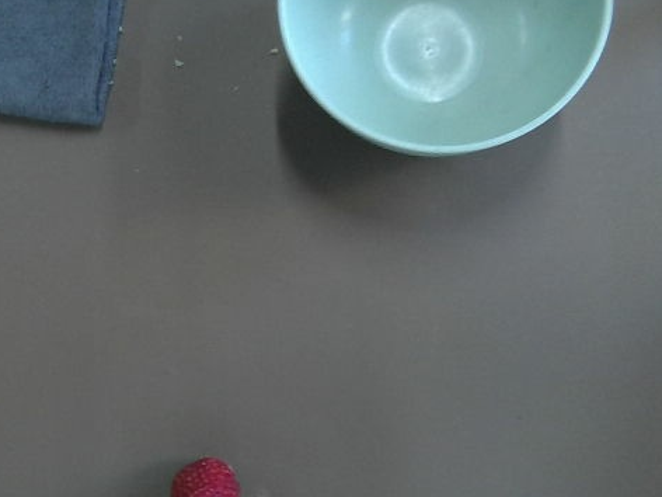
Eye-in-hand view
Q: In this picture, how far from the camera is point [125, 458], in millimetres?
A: That's 308 mm.
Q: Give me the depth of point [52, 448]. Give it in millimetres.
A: Approximately 310 mm.
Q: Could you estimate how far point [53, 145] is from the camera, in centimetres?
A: Roughly 32.8 cm from the viewpoint.
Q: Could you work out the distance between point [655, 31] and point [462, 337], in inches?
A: The distance is about 6.8 in.
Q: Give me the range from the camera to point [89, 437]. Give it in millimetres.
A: The depth is 310 mm.
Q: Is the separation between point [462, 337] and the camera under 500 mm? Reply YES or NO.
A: YES
